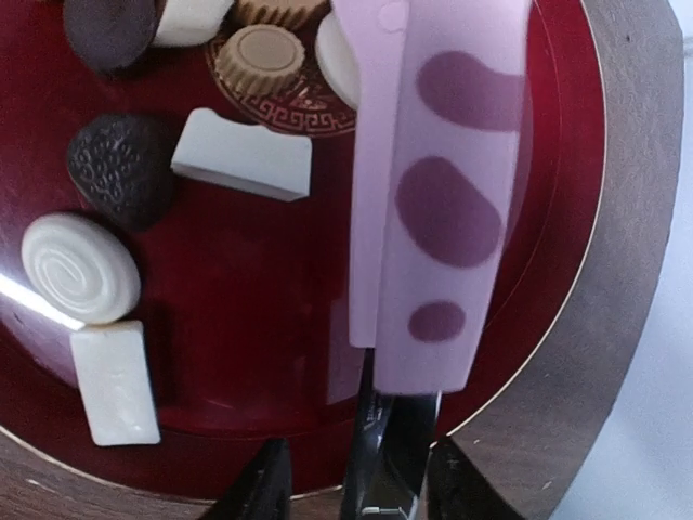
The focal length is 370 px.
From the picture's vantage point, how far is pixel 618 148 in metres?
0.210

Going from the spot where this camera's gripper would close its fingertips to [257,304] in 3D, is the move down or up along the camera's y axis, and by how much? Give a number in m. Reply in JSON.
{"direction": "up", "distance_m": 0.039}

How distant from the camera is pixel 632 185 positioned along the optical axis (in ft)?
0.744

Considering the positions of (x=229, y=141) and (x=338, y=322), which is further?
(x=338, y=322)

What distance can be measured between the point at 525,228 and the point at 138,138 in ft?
0.523

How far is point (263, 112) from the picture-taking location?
0.339 ft

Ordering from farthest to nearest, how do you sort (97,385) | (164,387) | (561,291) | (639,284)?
(639,284) > (561,291) > (164,387) > (97,385)

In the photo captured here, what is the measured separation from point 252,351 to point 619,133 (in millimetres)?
276

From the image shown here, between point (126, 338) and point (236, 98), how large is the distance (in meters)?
0.075

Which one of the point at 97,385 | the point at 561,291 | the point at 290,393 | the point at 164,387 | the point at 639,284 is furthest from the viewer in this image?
the point at 639,284

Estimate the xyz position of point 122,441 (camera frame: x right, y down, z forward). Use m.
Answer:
(-0.067, 0.054, 0.084)

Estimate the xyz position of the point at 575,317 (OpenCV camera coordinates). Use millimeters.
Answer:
(145, 39, 205)

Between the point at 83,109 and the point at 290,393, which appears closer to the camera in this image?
the point at 83,109

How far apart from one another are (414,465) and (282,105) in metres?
0.112

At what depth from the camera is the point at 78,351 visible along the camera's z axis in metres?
0.077

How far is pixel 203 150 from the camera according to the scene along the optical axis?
0.273ft

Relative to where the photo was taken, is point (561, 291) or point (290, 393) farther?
point (561, 291)

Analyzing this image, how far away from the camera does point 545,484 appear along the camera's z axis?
239 millimetres

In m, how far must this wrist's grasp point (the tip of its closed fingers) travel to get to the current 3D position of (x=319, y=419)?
0.042

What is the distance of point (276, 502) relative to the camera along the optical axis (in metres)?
0.080

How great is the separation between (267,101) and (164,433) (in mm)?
113

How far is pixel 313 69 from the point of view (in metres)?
0.103

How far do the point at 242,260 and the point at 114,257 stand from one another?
0.131ft

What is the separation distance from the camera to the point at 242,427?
0.387ft

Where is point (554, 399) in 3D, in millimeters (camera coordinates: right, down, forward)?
(139, 97, 212)

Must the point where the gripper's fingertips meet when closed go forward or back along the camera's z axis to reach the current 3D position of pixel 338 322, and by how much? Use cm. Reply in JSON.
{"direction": "forward", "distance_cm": 3.7}

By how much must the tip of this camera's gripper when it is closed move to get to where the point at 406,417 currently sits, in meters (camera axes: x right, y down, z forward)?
(0.013, -0.012, -0.001)
